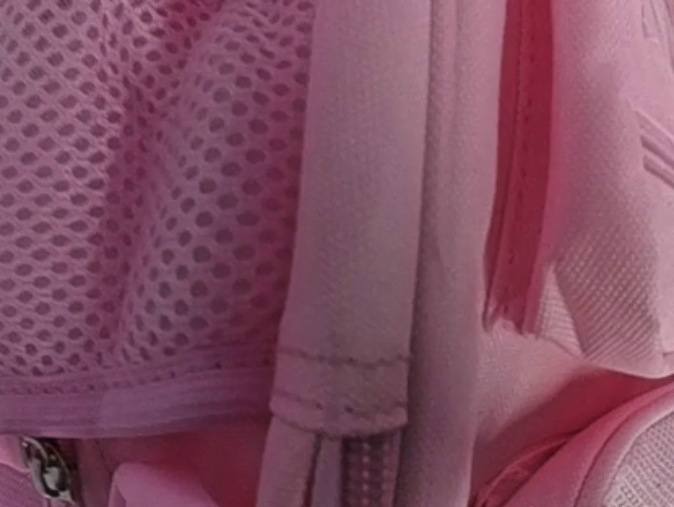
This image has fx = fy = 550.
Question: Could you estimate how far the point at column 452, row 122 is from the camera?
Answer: approx. 6.7 centimeters

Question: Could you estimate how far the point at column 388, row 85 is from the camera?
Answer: approx. 6.3 centimeters

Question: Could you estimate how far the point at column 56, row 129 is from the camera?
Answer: approx. 7.4 centimeters

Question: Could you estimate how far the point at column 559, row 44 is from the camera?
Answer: approx. 8.0 centimeters

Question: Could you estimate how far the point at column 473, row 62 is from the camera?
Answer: approx. 6.8 centimeters

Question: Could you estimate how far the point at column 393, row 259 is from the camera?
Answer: approx. 6.3 centimeters

